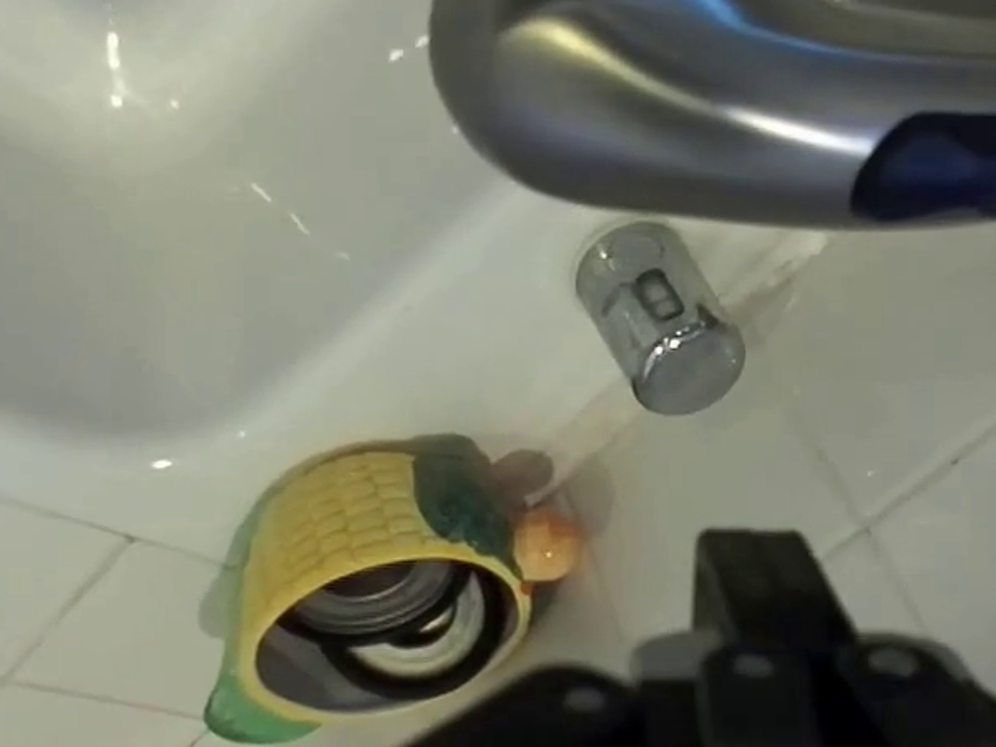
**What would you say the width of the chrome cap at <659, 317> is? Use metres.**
0.040

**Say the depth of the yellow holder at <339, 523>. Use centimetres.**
44.9

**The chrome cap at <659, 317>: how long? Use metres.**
0.073

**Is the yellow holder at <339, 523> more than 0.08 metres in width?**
yes

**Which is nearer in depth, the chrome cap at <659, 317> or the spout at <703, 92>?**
spout

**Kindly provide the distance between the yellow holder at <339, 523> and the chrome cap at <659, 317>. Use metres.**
0.140

